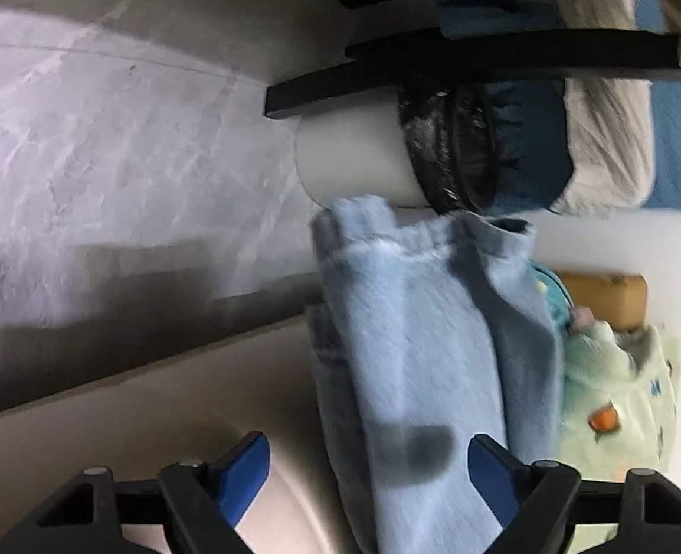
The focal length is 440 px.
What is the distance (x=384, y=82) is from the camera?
1.683ft

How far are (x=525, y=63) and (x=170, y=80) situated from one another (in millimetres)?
411

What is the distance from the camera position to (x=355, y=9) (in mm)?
773

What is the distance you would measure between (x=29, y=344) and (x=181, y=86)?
1.150ft

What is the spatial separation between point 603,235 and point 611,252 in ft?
0.152

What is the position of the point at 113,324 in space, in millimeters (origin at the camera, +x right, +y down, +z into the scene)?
(-254, 45, 442)

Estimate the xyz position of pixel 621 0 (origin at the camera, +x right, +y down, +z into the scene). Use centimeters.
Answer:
(39.1, -42.7, 44.9)

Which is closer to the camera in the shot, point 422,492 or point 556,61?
point 422,492

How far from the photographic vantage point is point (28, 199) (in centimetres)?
35.6

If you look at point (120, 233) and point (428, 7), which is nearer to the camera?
point (120, 233)

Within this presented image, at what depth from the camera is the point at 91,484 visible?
0.078 metres

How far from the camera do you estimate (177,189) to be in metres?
0.508

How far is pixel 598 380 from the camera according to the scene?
46.0 cm

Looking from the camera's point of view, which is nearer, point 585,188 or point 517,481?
point 517,481

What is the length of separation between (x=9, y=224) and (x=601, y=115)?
0.735 metres

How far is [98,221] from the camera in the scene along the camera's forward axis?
0.425m

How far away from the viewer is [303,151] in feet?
2.167

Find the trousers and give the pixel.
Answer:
[431, 359]
